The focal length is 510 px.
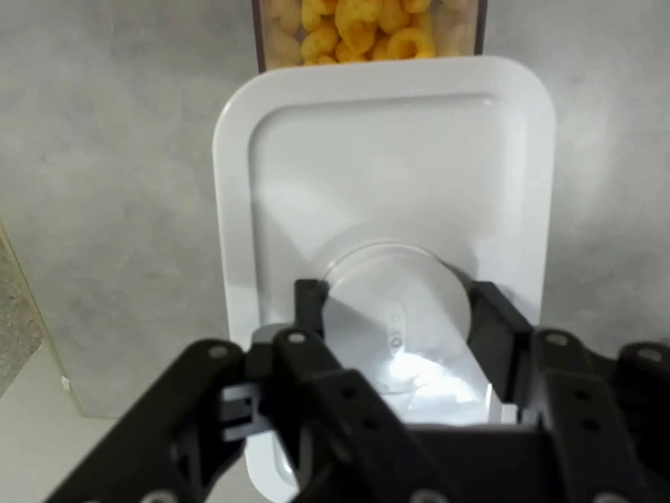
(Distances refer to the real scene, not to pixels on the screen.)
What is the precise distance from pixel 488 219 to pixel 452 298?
0.104 feet

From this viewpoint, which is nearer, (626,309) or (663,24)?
(663,24)

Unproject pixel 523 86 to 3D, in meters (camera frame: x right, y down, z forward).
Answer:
(0.058, -0.051, 0.162)

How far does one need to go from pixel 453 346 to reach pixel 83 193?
40.9 cm

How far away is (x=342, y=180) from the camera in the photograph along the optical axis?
0.17 m

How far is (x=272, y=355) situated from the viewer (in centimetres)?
12.1

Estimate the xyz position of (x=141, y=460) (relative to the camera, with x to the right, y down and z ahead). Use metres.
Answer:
(-0.032, 0.034, 0.082)

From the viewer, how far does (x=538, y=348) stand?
4.85 inches

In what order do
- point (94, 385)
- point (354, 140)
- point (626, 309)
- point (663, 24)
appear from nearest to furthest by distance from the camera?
point (354, 140), point (663, 24), point (626, 309), point (94, 385)

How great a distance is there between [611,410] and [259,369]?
0.07 m

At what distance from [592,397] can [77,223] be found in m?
0.49

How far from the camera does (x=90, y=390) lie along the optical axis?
621mm

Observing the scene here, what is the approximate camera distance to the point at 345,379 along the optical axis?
0.327 feet

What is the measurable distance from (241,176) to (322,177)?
0.03 metres

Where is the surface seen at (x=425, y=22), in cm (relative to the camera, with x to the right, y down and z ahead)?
(5.9, -15.1, 34.3)

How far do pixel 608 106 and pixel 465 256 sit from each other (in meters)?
0.28

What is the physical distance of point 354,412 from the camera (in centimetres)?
9.1

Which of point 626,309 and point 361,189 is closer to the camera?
point 361,189

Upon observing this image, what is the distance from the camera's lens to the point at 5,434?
2.379ft

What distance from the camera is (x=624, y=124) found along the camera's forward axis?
15.75 inches

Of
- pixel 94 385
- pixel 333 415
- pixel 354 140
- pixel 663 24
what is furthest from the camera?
pixel 94 385

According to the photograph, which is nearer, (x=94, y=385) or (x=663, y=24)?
(x=663, y=24)

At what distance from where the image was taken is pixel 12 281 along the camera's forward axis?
1.54 m
